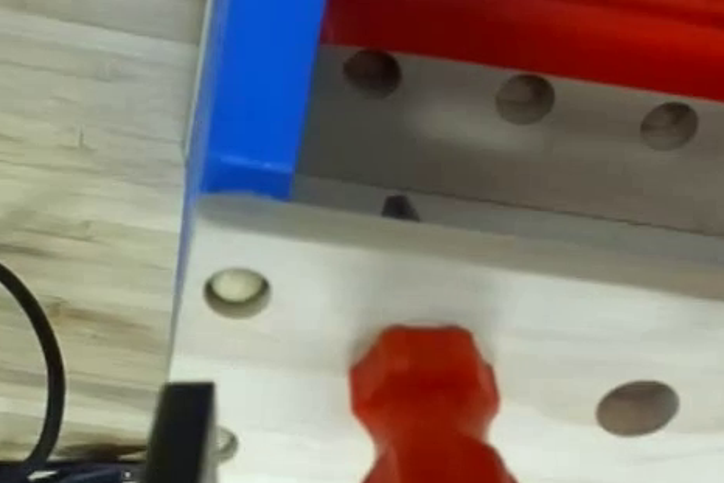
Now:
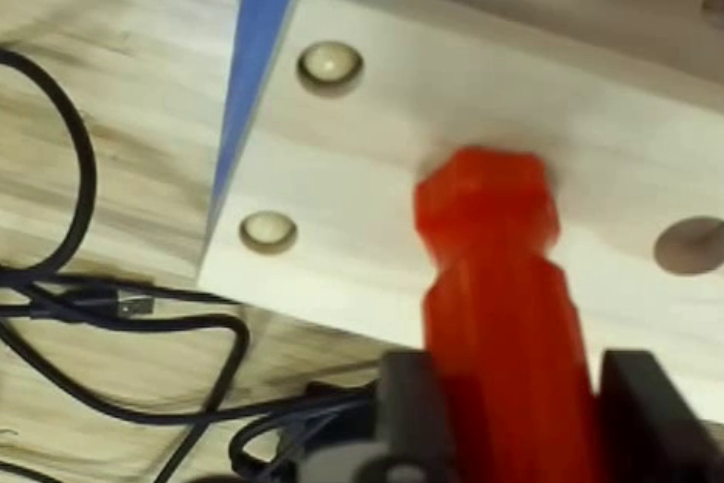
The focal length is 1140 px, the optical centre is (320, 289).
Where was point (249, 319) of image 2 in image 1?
hidden
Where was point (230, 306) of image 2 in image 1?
hidden
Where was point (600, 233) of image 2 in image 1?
[537, 406]
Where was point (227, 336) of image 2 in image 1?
hidden
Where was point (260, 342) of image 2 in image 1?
out of view
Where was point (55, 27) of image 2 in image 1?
[16, 225]
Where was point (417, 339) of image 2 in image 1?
out of view
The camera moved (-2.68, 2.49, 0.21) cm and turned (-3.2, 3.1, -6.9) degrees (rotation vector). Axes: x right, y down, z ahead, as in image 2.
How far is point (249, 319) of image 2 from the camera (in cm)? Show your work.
In image 1: hidden, so can't triangulate
Estimated depth ~ 39.8 cm
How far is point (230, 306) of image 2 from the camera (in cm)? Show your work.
In image 1: hidden, so can't triangulate
Estimated depth ~ 39.2 cm
